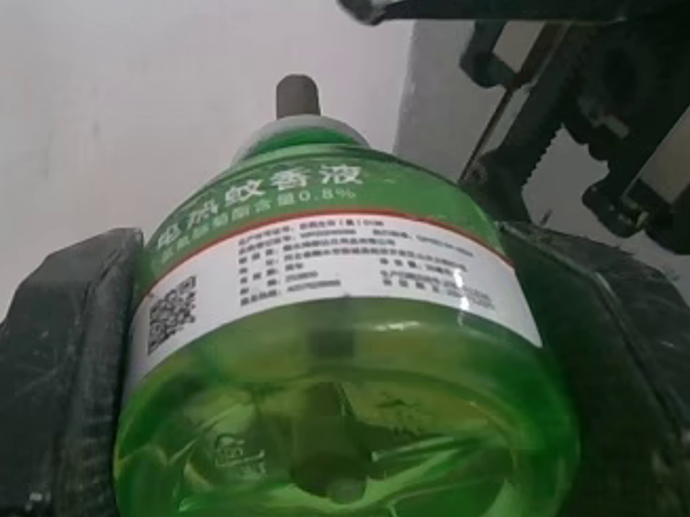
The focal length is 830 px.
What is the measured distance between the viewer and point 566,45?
0.148 m

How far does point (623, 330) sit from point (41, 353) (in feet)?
0.157

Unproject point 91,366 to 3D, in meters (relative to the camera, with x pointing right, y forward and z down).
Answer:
(-0.021, 0.069, 0.009)

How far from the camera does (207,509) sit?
0.258 ft

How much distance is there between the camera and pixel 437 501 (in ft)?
0.266

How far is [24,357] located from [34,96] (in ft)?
0.749

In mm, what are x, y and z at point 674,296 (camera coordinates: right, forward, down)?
(29, 78, 3)

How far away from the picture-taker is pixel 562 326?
3.15 inches

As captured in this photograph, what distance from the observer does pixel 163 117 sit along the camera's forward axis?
1.184 ft

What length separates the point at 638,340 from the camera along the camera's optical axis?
7.1 centimetres

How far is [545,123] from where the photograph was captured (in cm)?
15.7

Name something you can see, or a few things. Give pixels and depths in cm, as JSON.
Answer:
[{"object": "bottle", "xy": [347, 372], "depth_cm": 6.9}]

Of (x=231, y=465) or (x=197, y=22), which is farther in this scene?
(x=197, y=22)

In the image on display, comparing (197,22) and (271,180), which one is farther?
(197,22)

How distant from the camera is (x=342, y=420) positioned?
0.072 m

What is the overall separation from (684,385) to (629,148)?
0.089 metres

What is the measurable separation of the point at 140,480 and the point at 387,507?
0.023 m
